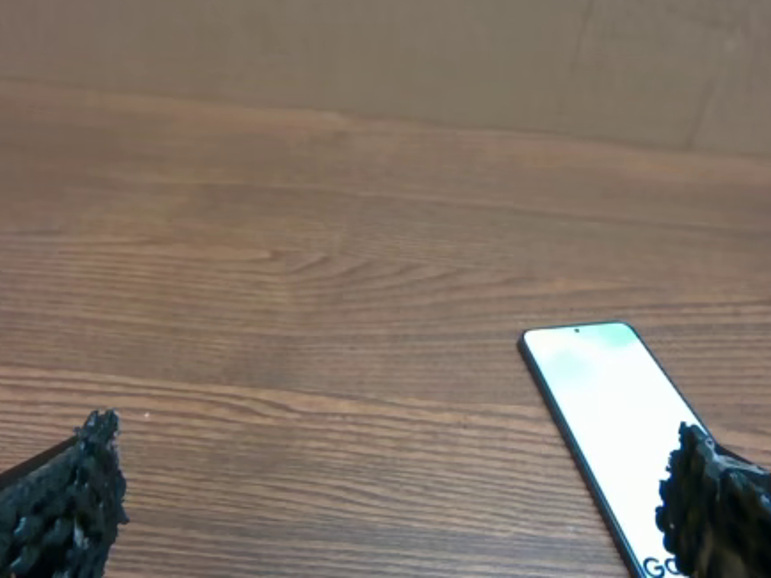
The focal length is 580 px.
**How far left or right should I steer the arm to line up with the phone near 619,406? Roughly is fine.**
Right: 0.12 m

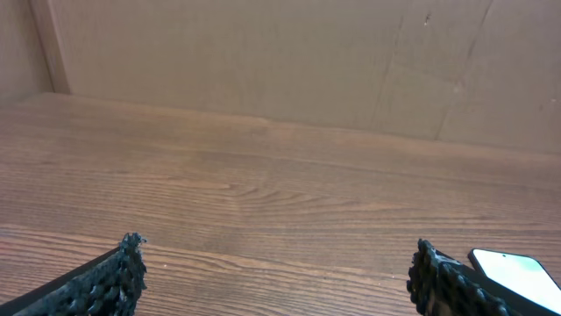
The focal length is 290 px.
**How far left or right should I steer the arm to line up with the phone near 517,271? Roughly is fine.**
Right: 0.27 m

